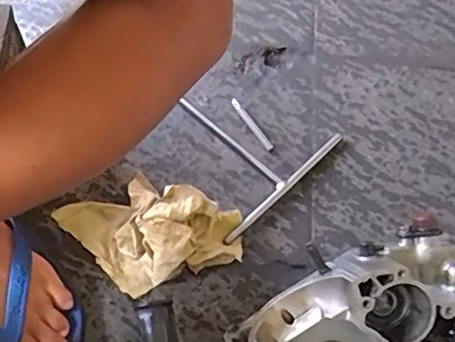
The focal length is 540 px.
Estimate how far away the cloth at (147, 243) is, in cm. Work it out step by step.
Edge pixels: (52, 216), (241, 258)
Physical size ≈ 19.8 cm
Size in pixels = √((241 − 52)² + (258 − 216)²) = 194 px
Distance = focal length × physical size / size in pixels = 540 × 19.8 / 194 = 55.1 cm
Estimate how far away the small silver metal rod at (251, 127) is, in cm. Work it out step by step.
Edge pixels: (231, 98), (272, 151)
Physical size ≈ 7.9 cm
Size in pixels = √((272 − 231)² + (151 − 98)²) = 67 px
Distance = focal length × physical size / size in pixels = 540 × 7.9 / 67 = 63.7 cm
